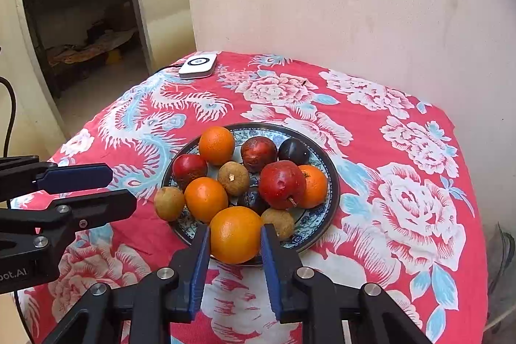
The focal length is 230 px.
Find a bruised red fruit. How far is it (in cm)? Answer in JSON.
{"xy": [282, 182], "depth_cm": 13.7}
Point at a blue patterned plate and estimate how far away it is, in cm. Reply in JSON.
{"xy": [313, 221], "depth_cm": 16.0}
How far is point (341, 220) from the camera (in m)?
0.17
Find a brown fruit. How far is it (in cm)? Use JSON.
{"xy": [169, 198], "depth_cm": 14.8}
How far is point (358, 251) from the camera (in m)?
0.14
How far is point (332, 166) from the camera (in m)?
0.18
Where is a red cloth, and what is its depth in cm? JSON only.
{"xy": [406, 231], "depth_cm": 14.9}
